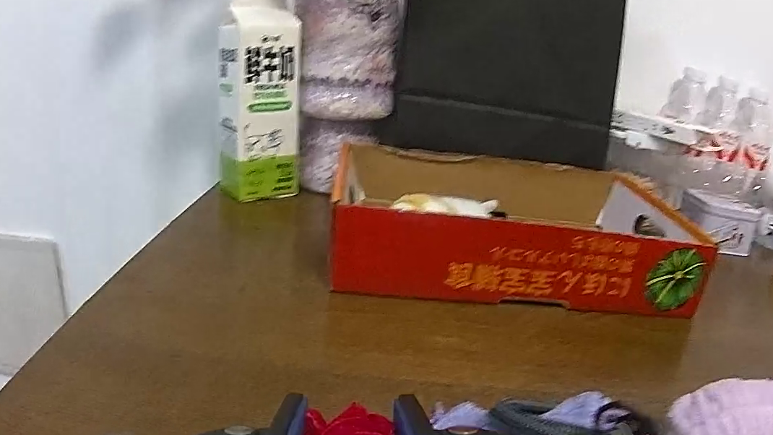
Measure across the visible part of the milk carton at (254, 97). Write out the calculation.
Physical span ≈ 8.8 cm
Endpoints: (219, 97), (298, 97)
Span in the image = 298 - 219 = 79 px
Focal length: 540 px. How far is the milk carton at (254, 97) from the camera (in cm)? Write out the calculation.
Distance = focal length * physical span / span in the image = 540 * 8.8 / 79 = 60.2 cm
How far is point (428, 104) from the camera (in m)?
0.588
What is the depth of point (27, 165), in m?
0.789
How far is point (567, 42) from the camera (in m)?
0.535
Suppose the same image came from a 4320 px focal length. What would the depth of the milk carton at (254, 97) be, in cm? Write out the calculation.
Distance = focal length * physical span / span in the image = 4320 * 8.8 / 79 = 481.2 cm
